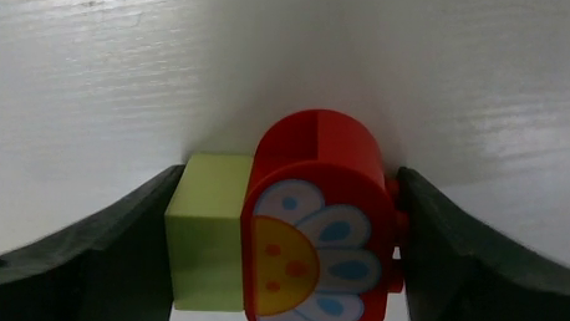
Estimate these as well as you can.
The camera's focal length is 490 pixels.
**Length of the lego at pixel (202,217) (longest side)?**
4.2 cm.

